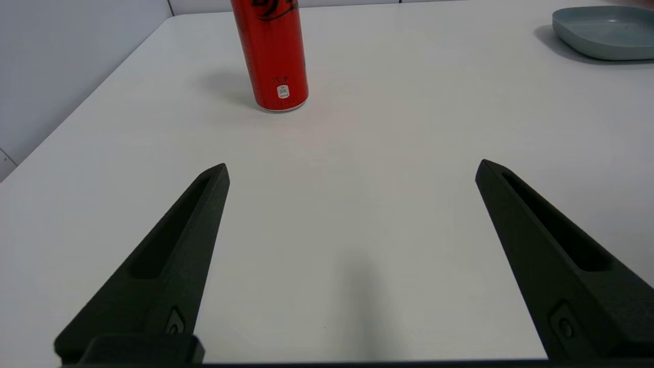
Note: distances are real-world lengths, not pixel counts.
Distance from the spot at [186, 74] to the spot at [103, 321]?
16.4 inches

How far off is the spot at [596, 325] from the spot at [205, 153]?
11.4 inches

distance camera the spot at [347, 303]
7.3 inches

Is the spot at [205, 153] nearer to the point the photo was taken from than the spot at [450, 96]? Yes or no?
yes

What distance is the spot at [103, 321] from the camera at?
2.5 inches

